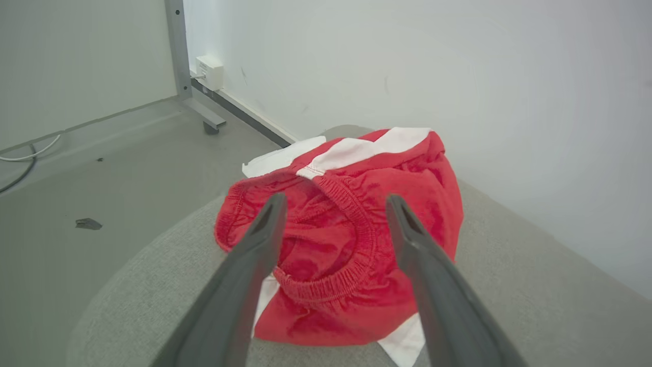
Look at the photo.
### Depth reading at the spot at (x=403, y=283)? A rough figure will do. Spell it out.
one hundred eighty-two millimetres

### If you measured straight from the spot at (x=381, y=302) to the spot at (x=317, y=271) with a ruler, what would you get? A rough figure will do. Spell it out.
fifty-one millimetres

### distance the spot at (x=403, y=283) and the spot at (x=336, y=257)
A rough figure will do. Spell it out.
fifty-three millimetres

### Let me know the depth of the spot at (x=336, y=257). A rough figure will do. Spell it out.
one hundred eighty-four millimetres

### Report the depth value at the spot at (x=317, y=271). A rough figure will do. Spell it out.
one hundred seventy-nine millimetres

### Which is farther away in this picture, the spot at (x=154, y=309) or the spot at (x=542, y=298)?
the spot at (x=542, y=298)

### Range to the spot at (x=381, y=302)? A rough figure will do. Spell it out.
one hundred seventy-seven millimetres

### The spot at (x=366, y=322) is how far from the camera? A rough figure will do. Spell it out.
one hundred seventy-three millimetres

